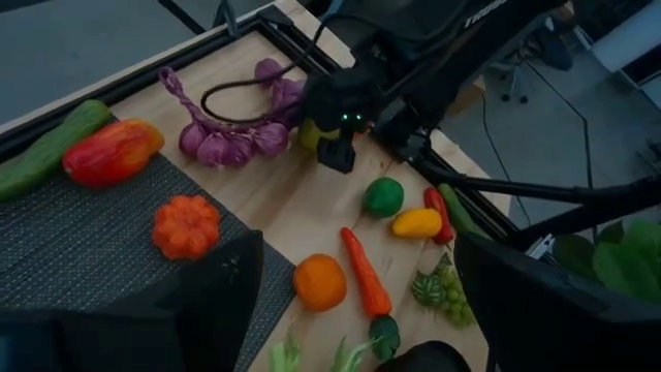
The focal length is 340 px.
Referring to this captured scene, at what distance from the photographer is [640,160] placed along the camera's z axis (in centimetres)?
454.1

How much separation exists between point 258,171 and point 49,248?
0.899 feet

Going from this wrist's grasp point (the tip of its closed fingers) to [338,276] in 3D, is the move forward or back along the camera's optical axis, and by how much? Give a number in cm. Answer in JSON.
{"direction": "forward", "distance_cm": 33.3}

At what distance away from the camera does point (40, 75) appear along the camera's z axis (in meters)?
1.275

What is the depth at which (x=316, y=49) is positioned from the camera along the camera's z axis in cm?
72.7

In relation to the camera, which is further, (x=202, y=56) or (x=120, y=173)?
(x=202, y=56)

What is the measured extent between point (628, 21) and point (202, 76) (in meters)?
6.223

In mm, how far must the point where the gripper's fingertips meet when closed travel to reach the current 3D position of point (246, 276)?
39

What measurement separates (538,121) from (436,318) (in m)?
3.851

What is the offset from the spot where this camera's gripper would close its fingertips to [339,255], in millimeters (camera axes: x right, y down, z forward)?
(0, 88, 427)

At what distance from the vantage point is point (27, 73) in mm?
1251

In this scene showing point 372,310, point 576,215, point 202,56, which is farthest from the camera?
point 576,215

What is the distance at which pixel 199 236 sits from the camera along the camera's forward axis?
1.272ft

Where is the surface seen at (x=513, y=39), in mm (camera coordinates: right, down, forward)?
(265, -218, 484)

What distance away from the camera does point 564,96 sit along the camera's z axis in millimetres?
4286

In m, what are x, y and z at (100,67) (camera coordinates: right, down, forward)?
(-0.990, -0.518, 1.411)

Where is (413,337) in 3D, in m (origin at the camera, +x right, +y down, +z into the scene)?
(0.131, 0.239, 0.537)

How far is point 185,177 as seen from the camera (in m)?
0.466

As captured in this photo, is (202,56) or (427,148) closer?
(202,56)

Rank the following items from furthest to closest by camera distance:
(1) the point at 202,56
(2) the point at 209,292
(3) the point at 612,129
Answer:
(3) the point at 612,129
(1) the point at 202,56
(2) the point at 209,292

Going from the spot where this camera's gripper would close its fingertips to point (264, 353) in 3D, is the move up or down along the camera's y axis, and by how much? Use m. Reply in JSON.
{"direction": "down", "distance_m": 0.187}

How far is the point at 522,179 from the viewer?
9.502ft

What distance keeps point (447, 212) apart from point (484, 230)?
5.33 inches

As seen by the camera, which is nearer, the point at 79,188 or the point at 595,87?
the point at 79,188

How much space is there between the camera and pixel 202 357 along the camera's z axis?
0.066 m

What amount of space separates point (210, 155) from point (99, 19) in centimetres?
159.8

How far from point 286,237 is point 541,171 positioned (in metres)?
3.362
